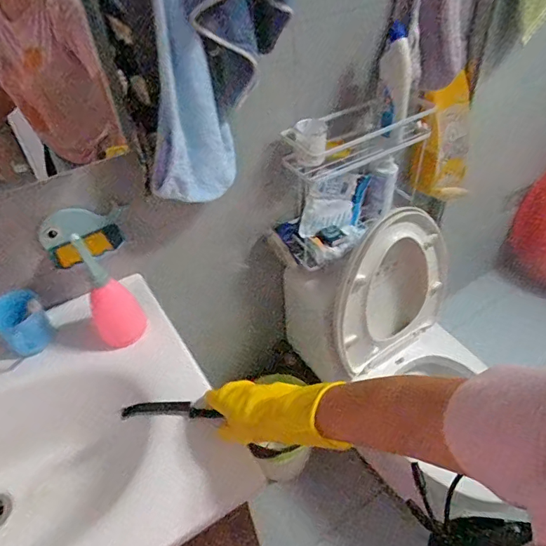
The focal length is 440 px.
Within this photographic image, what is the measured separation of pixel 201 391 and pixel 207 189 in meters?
0.357

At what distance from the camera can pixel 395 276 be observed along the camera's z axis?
1142mm

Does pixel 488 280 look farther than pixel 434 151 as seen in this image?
Yes

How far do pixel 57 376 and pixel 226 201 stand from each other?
0.493 m

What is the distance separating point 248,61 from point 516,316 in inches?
68.10

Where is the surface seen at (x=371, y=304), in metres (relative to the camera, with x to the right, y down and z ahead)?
(0.271, 0.086, 1.204)

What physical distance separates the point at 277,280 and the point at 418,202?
0.455 metres

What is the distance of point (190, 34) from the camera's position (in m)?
0.639

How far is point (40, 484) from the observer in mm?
788

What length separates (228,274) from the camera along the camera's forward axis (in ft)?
3.835

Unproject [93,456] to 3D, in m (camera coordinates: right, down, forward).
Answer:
(-0.330, 0.337, 0.808)

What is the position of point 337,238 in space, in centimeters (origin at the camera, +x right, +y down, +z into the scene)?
(15.7, -8.2, 105.9)

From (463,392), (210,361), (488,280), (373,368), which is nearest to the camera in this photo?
(463,392)

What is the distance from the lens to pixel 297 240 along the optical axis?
3.407 ft

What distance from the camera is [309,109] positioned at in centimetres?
97.2

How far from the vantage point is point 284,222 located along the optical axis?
1.012 metres

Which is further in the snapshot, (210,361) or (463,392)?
(210,361)

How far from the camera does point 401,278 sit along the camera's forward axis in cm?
115.1

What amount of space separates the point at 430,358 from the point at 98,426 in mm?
873

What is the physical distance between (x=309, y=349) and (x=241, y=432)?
27.09 inches

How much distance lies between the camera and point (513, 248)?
1792mm

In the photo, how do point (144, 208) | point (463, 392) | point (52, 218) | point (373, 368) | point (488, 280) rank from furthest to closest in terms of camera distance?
1. point (488, 280)
2. point (373, 368)
3. point (144, 208)
4. point (52, 218)
5. point (463, 392)
